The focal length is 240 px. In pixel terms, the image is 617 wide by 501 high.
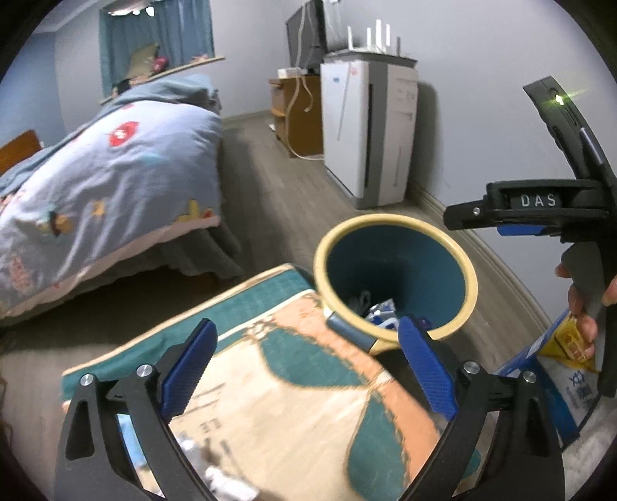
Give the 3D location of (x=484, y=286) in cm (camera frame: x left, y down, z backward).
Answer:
(-55.6, 10.1, -59.6)

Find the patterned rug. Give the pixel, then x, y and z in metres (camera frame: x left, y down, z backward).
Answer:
(270, 384), at (0.046, 0.156, -0.251)

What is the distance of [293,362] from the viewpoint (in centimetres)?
27.0

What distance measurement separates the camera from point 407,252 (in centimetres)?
44.9

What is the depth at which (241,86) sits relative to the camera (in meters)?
2.25

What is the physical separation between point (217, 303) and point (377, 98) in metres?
0.73

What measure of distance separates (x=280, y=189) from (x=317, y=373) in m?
0.93

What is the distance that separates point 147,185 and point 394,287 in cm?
54.9

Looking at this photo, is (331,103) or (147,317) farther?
(331,103)

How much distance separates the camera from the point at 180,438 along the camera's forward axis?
19.1cm

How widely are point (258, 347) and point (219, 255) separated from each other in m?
0.33

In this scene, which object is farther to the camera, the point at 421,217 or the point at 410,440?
the point at 421,217

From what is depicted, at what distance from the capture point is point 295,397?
0.24m

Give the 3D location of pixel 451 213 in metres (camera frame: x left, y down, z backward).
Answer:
(-0.103, -0.030, -0.148)

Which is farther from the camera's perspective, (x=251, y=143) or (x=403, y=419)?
(x=251, y=143)

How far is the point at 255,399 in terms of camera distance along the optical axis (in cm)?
23.7

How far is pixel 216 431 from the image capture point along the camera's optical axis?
20.6 cm

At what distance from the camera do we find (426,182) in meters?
0.84
